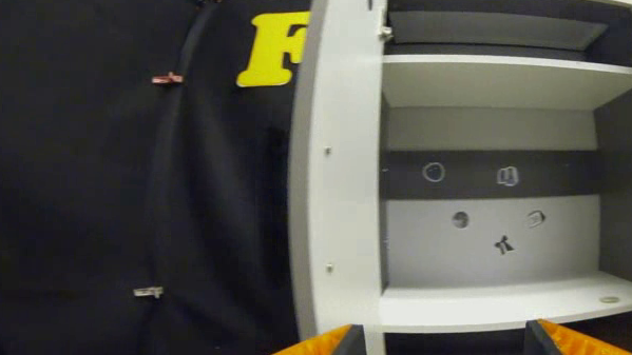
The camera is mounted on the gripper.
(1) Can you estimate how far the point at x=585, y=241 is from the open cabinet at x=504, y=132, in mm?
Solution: 388 millimeters
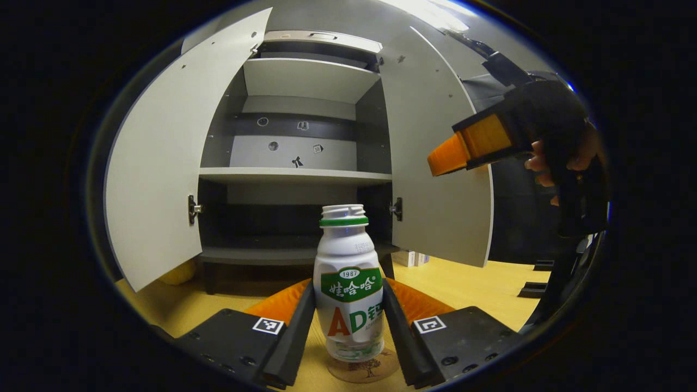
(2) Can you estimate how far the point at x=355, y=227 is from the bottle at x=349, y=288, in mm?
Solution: 49 millimeters
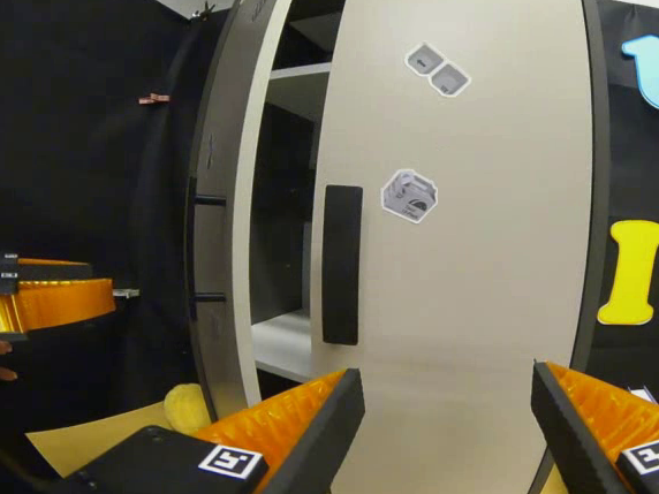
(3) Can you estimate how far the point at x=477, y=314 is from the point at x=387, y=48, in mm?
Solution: 310 millimeters
